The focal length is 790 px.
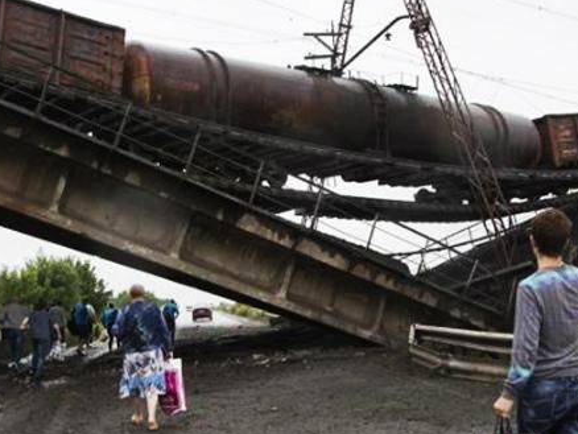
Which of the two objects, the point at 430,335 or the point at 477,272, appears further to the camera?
the point at 477,272

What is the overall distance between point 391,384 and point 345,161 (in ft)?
22.3

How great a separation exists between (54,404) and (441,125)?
1198 cm

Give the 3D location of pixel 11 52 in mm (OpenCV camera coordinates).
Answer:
(-4884, -2900, 14254)

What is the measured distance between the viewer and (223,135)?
51.8 feet

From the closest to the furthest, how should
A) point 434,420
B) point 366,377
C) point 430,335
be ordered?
1. point 434,420
2. point 366,377
3. point 430,335

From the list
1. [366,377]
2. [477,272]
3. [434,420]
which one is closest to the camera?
[434,420]

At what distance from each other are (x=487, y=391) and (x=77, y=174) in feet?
26.7

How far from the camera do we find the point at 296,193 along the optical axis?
1683 cm

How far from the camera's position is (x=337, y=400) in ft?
35.1

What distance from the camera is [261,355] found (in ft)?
58.1

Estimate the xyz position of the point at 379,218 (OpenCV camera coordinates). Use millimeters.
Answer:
(2131, 31, 18573)

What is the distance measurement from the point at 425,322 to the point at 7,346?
34.9 ft

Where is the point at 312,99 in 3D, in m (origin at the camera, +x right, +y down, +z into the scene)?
(0.52, -2.62, 17.72)

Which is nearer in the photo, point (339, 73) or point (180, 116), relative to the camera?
point (180, 116)

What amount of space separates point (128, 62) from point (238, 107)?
2.38 m

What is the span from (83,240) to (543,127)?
13536mm

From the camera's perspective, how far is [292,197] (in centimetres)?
1674

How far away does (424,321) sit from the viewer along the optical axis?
1661 cm

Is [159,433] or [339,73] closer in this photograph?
[159,433]

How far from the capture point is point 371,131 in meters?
18.6

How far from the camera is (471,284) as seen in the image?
17598 mm

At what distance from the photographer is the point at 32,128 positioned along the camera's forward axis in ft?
45.0
